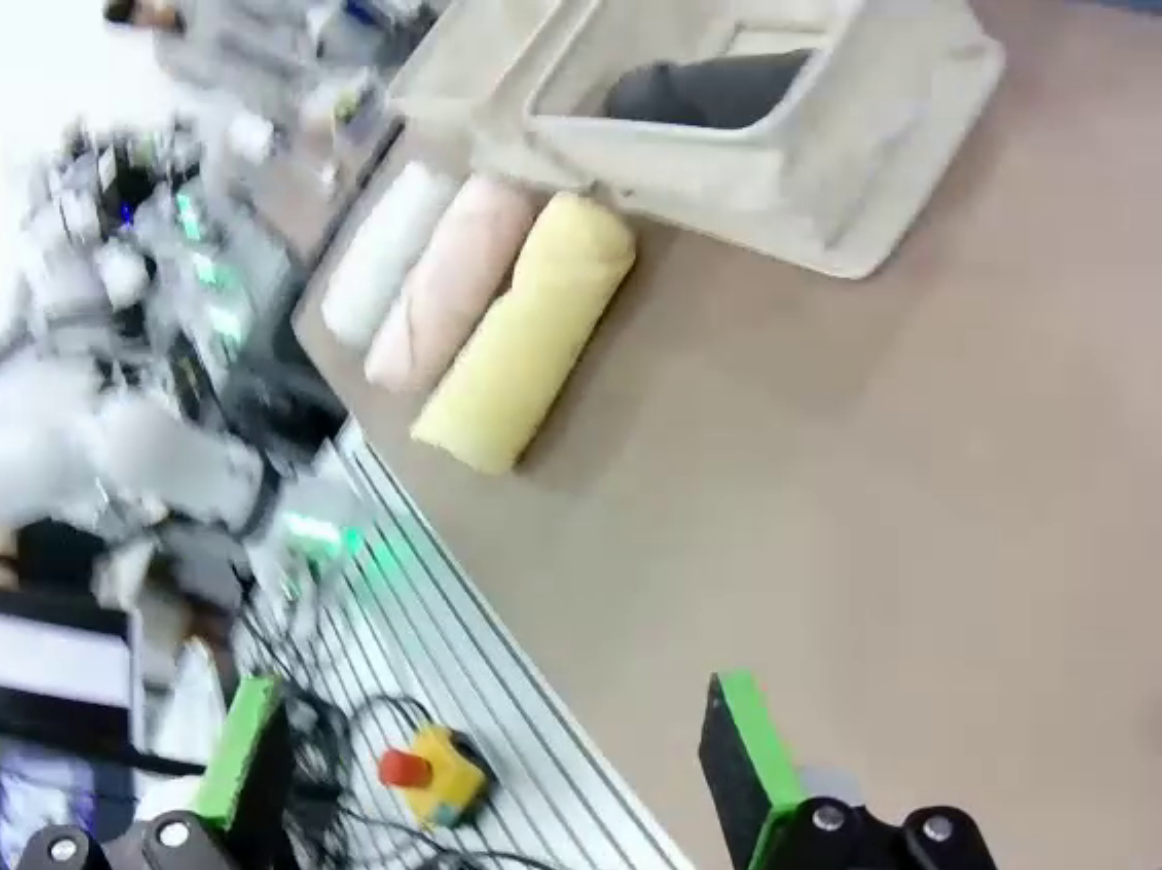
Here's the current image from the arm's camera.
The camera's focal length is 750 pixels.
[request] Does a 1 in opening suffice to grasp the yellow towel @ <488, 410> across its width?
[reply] no
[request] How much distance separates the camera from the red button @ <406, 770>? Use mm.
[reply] 663 mm
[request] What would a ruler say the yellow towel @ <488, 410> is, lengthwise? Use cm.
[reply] 21 cm
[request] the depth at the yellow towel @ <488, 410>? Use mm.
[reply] 536 mm
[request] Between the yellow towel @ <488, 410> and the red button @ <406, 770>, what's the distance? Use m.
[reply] 0.35 m
